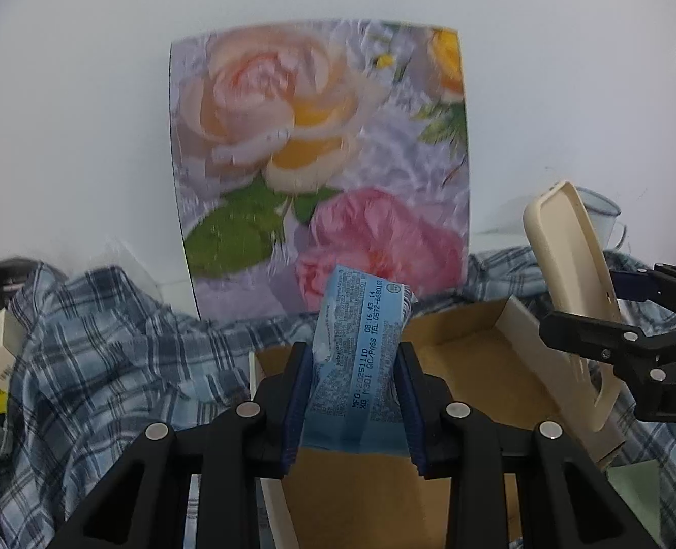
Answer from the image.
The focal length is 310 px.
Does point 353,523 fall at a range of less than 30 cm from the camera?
Yes
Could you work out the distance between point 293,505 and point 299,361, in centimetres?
13.8 cm
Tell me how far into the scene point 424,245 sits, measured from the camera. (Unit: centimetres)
31.4 cm
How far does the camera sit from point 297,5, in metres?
0.239 m
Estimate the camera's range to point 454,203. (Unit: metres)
0.304 m
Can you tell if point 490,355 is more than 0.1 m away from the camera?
Yes
